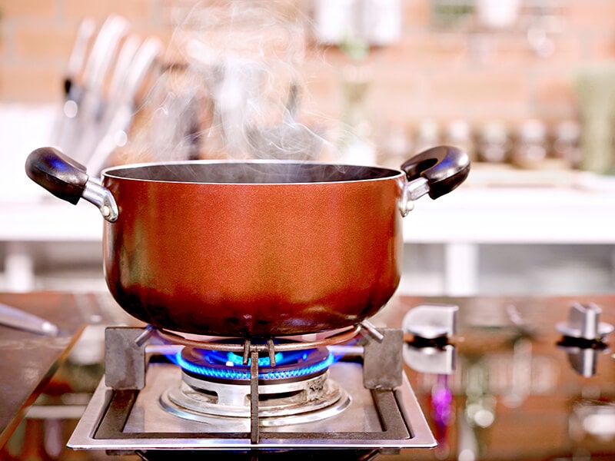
Please report the distance between the lens and the cooking pot near (253, 238). I need it in m. No need to be exact. About 0.93 meters
Tell me the distance from the viewpoint to the metal frame of stove. I need it in m. No need to be exact. About 1.05 meters
i need the depth for the pot rim
I need it in m. No need to be exact. About 1.09 meters
What's the distance to the spot at pixel (135, 257) from the camera position? I need it in m. No need to be exact. About 0.96 meters
